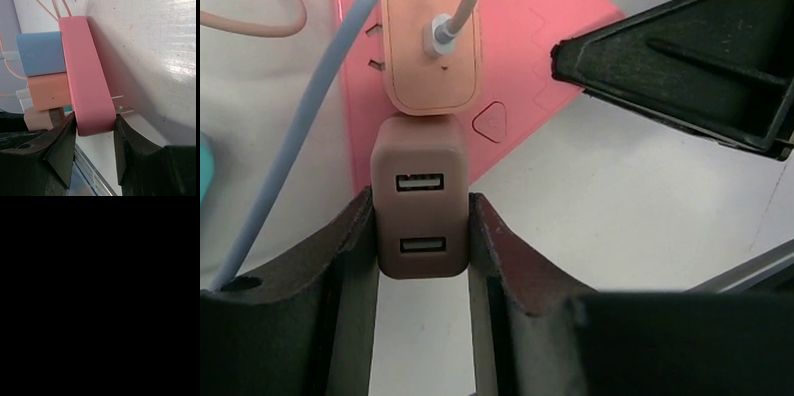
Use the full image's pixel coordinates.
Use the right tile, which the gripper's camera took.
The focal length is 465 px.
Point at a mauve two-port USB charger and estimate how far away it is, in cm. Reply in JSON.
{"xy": [421, 214], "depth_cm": 12.4}
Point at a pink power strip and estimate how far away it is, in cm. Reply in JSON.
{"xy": [532, 13], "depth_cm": 18.1}
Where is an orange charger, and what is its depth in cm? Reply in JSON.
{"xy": [430, 37], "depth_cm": 12.6}
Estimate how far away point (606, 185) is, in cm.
28.1
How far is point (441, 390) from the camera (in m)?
0.24
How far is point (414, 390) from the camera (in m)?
0.23
